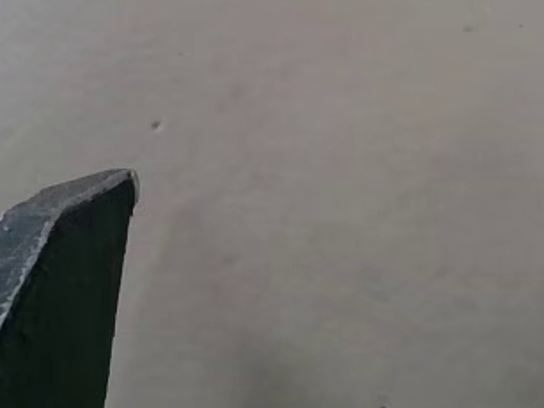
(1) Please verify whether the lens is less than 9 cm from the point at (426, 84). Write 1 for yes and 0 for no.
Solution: 0
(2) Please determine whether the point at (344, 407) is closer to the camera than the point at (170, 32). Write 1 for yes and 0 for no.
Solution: 1
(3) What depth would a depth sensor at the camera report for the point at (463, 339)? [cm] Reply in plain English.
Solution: The point at (463, 339) sits 10.6 cm from the camera.
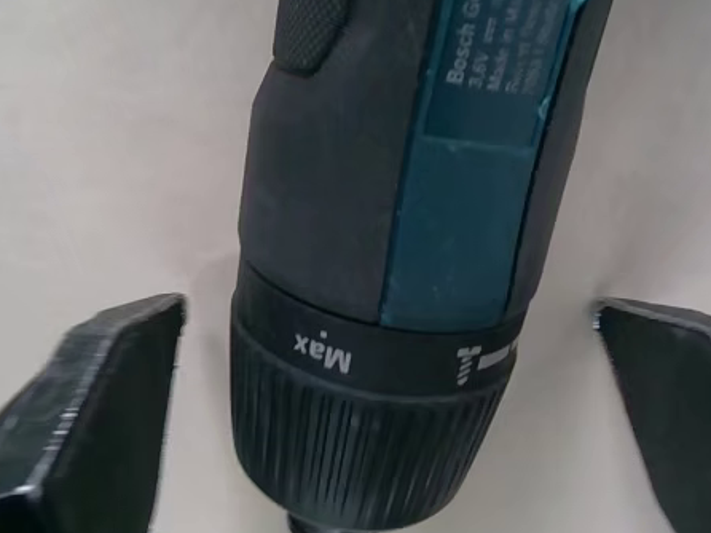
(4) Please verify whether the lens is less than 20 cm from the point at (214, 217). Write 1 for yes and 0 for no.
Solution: 1
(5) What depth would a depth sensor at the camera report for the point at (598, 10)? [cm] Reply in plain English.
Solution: The point at (598, 10) sits 6.5 cm from the camera.
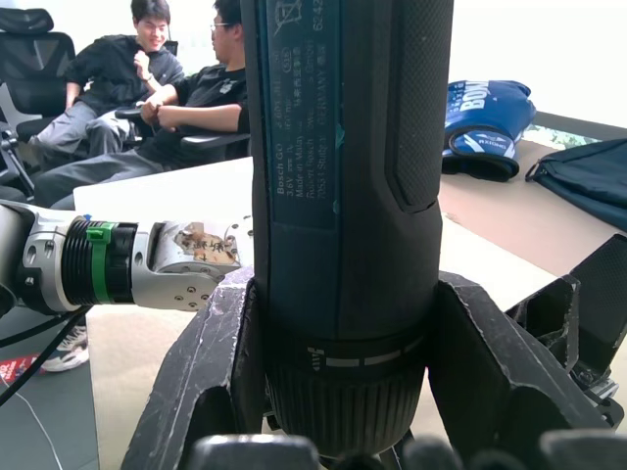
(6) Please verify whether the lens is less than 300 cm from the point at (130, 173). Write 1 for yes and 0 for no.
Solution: 1
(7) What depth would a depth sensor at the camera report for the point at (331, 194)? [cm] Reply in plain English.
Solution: The point at (331, 194) sits 6.4 cm from the camera.
